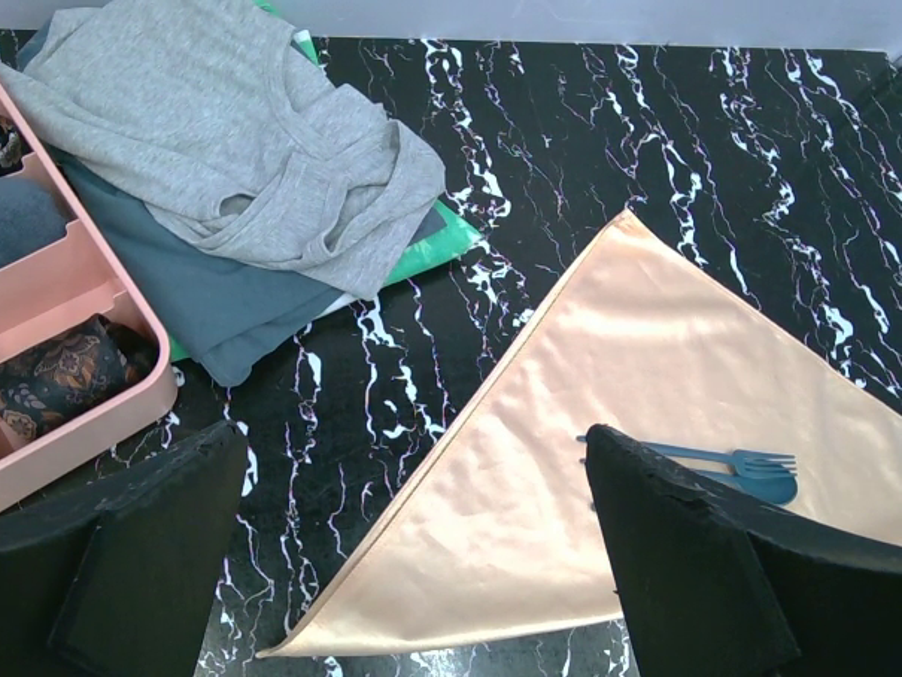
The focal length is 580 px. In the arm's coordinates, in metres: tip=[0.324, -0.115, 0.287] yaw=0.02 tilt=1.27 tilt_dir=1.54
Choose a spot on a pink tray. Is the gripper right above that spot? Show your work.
Pink tray: at (18, 306)
Where the gripper would land: (346, 544)
Gap right in the image: about -0.231 m
Gap up in the image: about 0.142 m
Image right, in the arm's axes = (cos(yaw), sin(yaw)) = (cos(0.02), sin(0.02)) = (1.000, 0.020)
Image up, in the arm's axes = (-sin(yaw), cos(yaw)) = (-0.020, 1.000)
Move = gap right * image right + gap up * image up = -0.231 * (1.000, 0.020) + 0.142 * (-0.020, 1.000) = (-0.234, 0.137) m
Target = tip + move = (0.324, -0.115) + (-0.234, 0.137) = (0.090, 0.022) m
Distance to move = sqrt((-0.234)^2 + 0.137^2) = 0.271 m
Lined up (within 0.02 m)? 0.271 >= 0.02, so no
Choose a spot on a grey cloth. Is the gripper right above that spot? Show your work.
Grey cloth: at (188, 103)
Where the gripper would land: (346, 544)
Gap right in the image: about -0.145 m
Gap up in the image: about 0.310 m
Image right, in the arm's axes = (cos(yaw), sin(yaw)) = (cos(0.02), sin(0.02)) = (1.000, 0.020)
Image up, in the arm's axes = (-sin(yaw), cos(yaw)) = (-0.020, 1.000)
Move = gap right * image right + gap up * image up = -0.145 * (1.000, 0.020) + 0.310 * (-0.020, 1.000) = (-0.151, 0.307) m
Target = tip + move = (0.324, -0.115) + (-0.151, 0.307) = (0.173, 0.192) m
Distance to move = sqrt((-0.151)^2 + 0.307^2) = 0.342 m
Lined up (within 0.02 m)? 0.342 >= 0.02, so no
